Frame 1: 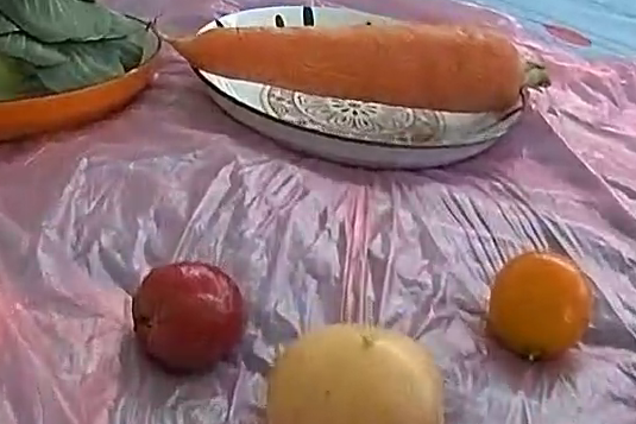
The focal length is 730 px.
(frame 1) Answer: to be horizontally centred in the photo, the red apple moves right.
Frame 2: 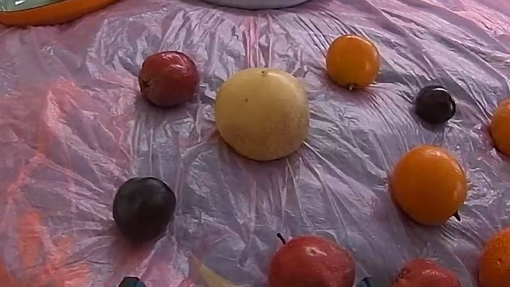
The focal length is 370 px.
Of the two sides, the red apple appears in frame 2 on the left.
